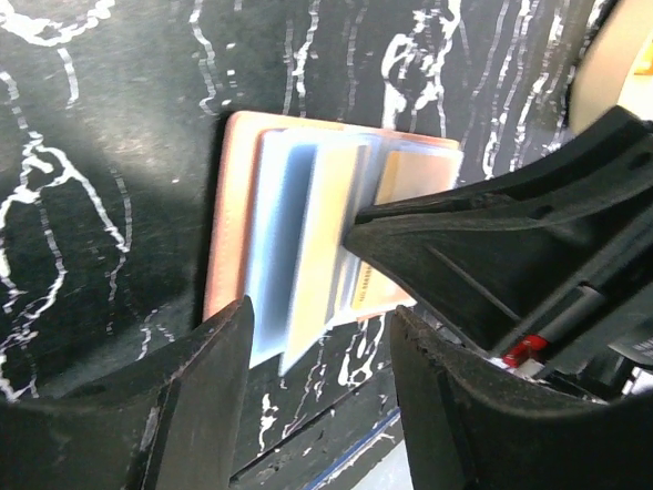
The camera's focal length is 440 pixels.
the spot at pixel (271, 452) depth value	246 mm
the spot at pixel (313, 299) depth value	190 mm
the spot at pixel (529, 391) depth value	74 mm
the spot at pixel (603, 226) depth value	147 mm
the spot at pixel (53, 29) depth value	99 mm
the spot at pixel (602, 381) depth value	406 mm
